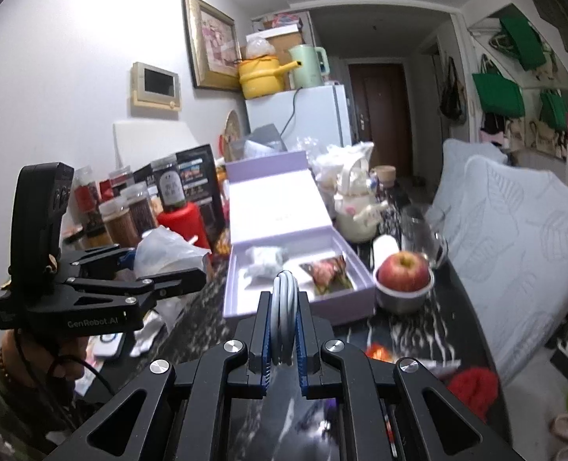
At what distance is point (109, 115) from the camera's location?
472 millimetres

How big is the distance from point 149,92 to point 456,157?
114.5cm

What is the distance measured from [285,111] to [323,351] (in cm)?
120.0

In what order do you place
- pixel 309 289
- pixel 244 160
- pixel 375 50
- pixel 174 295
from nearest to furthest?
pixel 174 295, pixel 309 289, pixel 244 160, pixel 375 50

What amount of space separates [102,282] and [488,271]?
59.0cm

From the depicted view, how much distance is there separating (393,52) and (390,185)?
315.1 centimetres

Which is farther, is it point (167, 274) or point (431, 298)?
point (431, 298)

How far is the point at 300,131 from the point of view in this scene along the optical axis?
3.699ft

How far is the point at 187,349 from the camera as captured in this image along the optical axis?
1.061 feet

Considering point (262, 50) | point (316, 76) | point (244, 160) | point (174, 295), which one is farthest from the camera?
point (316, 76)

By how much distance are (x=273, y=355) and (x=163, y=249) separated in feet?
0.439

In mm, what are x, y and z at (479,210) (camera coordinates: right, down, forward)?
(452, -48, 426)

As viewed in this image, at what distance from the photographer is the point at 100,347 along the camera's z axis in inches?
11.92

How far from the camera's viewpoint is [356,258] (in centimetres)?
39.2

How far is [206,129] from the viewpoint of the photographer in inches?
36.90

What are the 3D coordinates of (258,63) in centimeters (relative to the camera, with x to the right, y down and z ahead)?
(-12.3, -80.8, 96.3)

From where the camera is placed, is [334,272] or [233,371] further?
[334,272]

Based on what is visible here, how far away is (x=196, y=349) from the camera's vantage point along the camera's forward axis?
0.324m

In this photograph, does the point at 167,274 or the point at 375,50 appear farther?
the point at 375,50

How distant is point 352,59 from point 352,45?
73.3 centimetres

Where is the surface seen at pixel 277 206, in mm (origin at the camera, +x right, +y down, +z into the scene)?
(-16, -56, 565)

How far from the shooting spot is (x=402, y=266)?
307 mm

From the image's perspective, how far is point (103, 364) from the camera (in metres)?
0.281
